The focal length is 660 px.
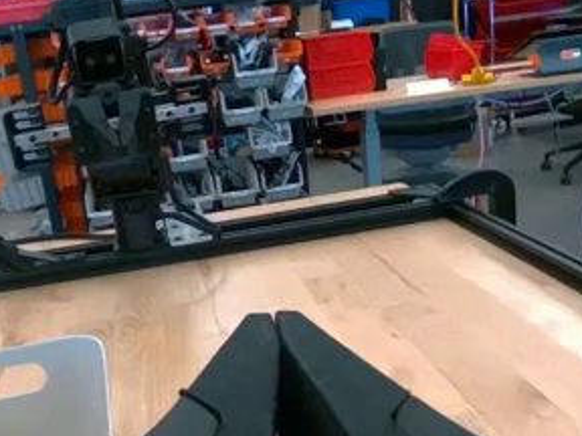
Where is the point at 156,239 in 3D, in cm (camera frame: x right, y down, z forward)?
(-15.5, 2.4, 73.5)

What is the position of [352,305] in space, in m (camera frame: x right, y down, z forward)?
(0.051, 0.077, 0.581)

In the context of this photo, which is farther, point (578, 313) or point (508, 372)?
point (578, 313)

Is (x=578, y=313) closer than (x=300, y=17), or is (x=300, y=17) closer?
(x=578, y=313)

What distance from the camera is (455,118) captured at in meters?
2.934

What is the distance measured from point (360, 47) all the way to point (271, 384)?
8.414 ft

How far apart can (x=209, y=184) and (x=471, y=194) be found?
1635mm

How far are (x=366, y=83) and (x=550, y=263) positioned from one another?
204.1 cm

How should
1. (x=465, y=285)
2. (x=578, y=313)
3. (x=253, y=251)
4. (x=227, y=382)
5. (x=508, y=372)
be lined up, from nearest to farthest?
(x=227, y=382) → (x=508, y=372) → (x=578, y=313) → (x=465, y=285) → (x=253, y=251)

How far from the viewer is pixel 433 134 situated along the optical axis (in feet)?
9.634

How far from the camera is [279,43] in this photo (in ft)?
7.355

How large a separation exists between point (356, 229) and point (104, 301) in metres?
0.303

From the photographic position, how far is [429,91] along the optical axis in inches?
96.29

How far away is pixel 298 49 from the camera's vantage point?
7.508 feet

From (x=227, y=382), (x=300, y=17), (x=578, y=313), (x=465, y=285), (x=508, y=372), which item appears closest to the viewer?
(x=227, y=382)

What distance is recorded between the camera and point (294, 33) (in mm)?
2307

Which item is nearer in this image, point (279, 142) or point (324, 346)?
point (324, 346)

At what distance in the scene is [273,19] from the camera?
219.7 cm

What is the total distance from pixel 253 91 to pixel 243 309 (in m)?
1.737

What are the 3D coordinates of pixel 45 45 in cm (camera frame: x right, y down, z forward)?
(-91.1, -64.1, 232.7)

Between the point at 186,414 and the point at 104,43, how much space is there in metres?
0.538

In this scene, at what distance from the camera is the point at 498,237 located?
0.697 m

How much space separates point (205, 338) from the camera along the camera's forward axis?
1.775 feet
